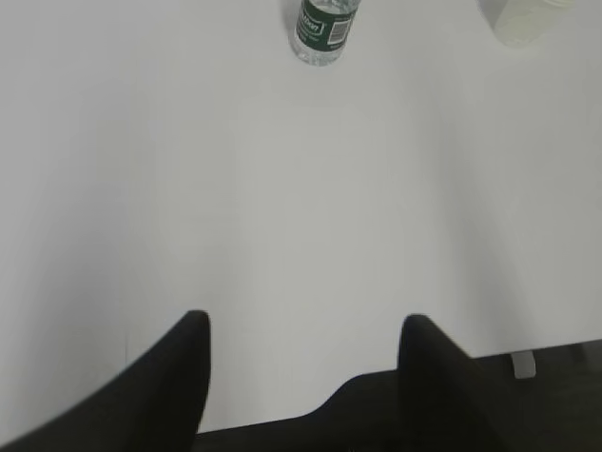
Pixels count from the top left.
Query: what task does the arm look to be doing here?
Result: It's not clear, but it may be about to reach for something on the table.
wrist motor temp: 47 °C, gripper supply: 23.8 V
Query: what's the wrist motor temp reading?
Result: 47 °C
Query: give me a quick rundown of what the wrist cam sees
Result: A mostly empty white tabletop fills the view, with a clear bottle with a green label at the top and part of a pale cup-like object at the top right. Two dark gripper fingers come in from the bottom. Past the table's near edge it's dark, with a small grey piece showing at the lower right.
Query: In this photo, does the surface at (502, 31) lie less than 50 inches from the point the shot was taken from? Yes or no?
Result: yes
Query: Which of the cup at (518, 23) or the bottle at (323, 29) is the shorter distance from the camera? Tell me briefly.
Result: The bottle, I think.
